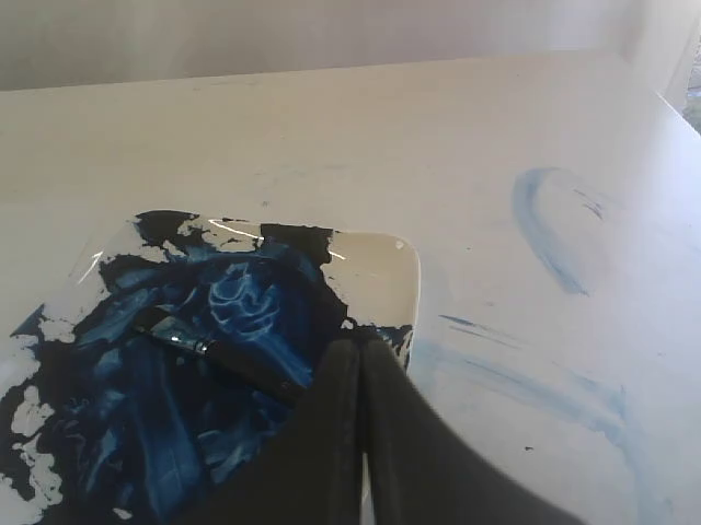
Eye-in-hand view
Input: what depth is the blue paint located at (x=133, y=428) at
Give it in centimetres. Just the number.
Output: 29.1
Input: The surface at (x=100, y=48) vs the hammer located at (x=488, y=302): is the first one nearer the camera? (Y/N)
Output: Hammer not found.
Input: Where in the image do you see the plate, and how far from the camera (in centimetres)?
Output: (x=404, y=287), 33.5 centimeters
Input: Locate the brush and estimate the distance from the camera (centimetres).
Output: (x=225, y=352), 31.7 centimeters
